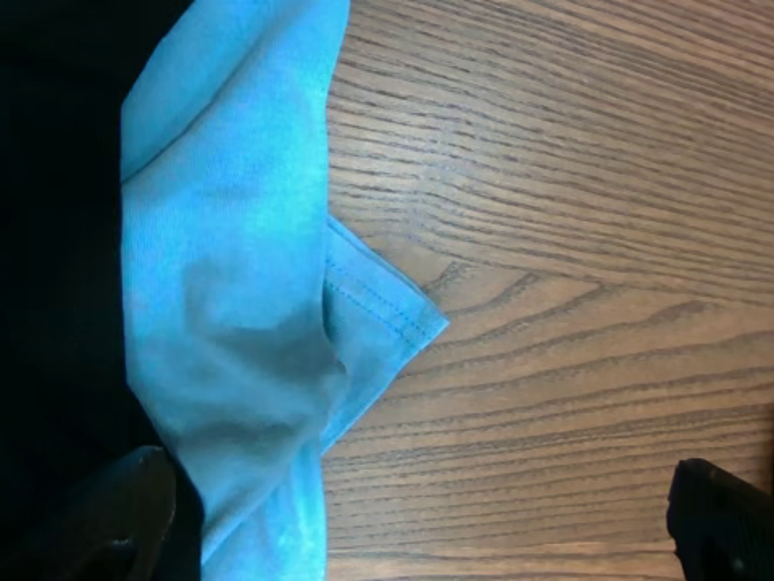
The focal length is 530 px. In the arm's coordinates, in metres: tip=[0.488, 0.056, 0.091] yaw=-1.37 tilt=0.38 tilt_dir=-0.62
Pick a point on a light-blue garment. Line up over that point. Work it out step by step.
Light-blue garment: at (278, 321)
Where the gripper would land: (347, 339)
Gap right in the picture ≈ -0.023 m
Gap up in the picture ≈ 0.010 m
Picture right, in the arm's axes = (cos(yaw), sin(yaw)) = (cos(-1.37), sin(-1.37)) = (0.199, -0.980)
Picture up, in the arm's axes = (-sin(yaw), cos(yaw)) = (0.980, 0.199)
Move = gap right * picture right + gap up * picture up = -0.023 * (0.199, -0.980) + 0.010 * (0.980, 0.199) = (0.005, 0.025) m
Target = tip + move = (0.488, 0.056) + (0.005, 0.025) = (0.493, 0.081) m
Distance to move = sqrt(0.005^2 + 0.025^2) = 0.025 m
Lined up already (within 0.02 m)? 0.025 >= 0.02, so no
